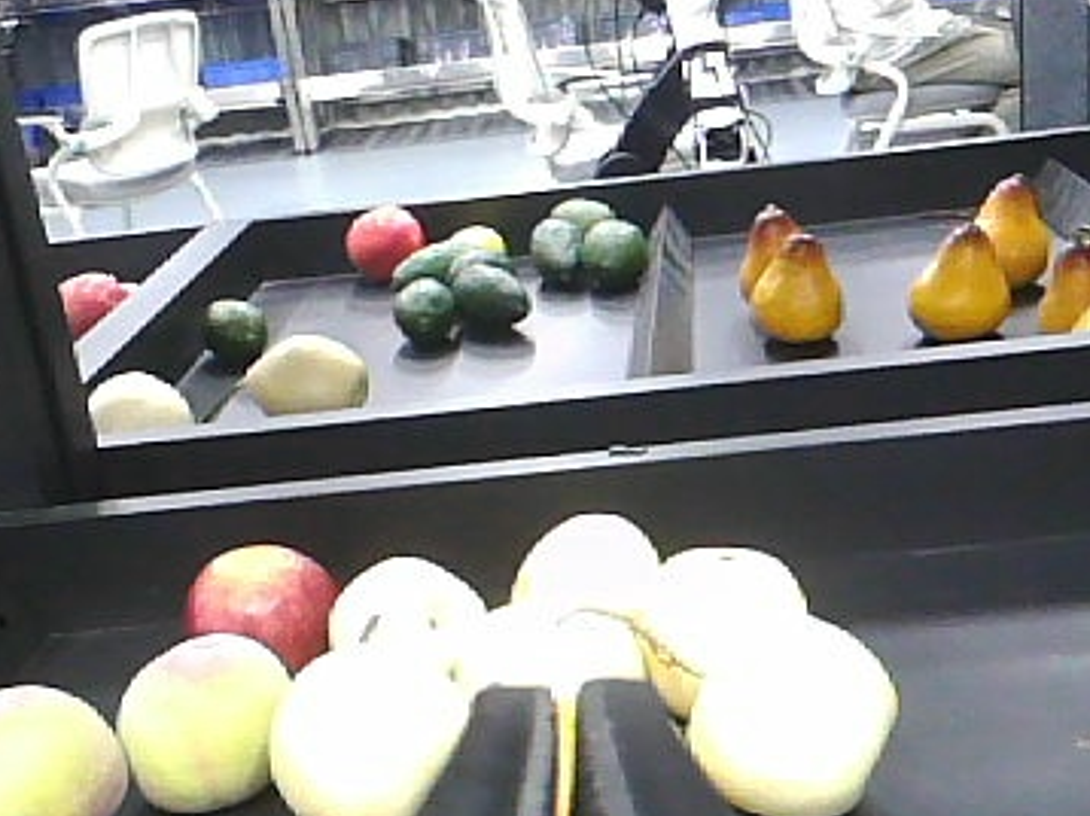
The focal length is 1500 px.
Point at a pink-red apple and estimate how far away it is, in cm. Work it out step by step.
Position in the image: (388, 232)
Endpoints: (357, 265), (407, 212)
Size in pixels = √((407 − 357)² + (265 − 212)²) = 73 px
Actual size ≈ 7.6 cm
Depth = focal length × actual size ÷ size in pixels = 1500 × 7.6 ÷ 73 = 156.2 cm
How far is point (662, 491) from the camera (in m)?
0.832
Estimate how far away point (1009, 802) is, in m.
0.609
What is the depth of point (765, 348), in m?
1.211
